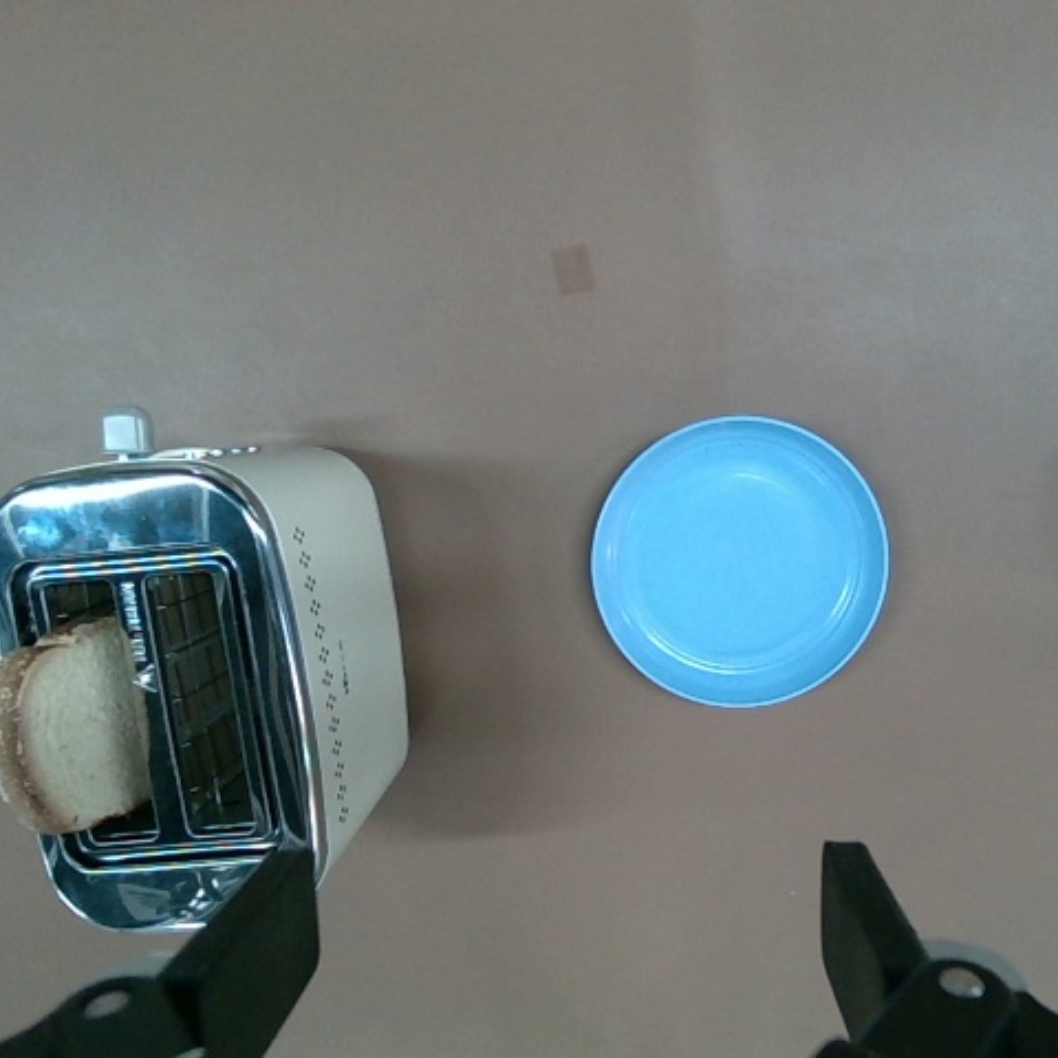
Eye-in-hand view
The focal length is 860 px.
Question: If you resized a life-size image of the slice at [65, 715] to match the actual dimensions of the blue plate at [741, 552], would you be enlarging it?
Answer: Yes.

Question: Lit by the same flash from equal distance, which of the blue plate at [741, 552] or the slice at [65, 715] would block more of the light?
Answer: The blue plate.

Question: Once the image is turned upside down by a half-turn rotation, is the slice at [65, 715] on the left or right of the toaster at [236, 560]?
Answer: Right.

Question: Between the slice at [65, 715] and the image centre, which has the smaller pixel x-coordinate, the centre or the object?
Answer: The object.

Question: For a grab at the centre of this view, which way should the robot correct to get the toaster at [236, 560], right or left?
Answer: Left.

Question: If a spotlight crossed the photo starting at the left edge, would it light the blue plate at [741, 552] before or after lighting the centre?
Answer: After.

